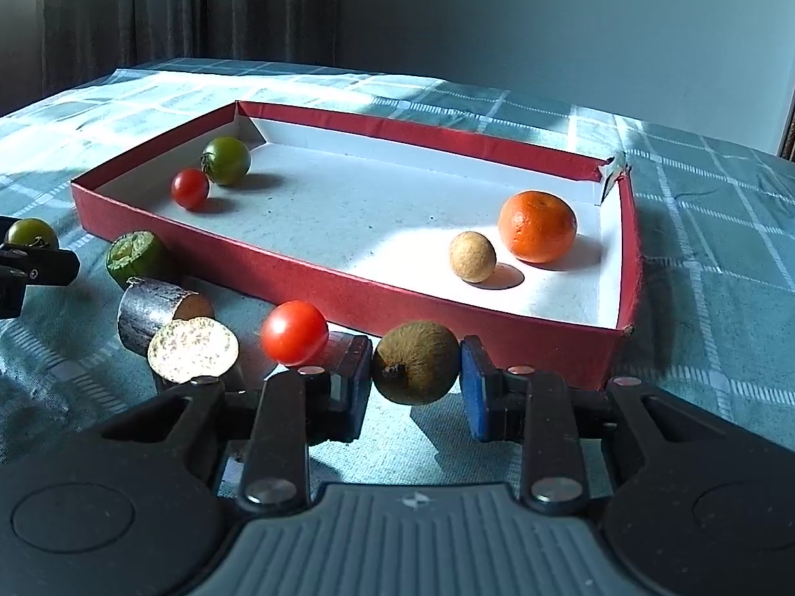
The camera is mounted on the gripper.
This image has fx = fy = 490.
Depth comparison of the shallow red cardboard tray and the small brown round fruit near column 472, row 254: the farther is the small brown round fruit.
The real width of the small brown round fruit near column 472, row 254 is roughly 0.024 m.
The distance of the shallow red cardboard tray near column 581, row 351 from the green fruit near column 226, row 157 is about 0.252 m.
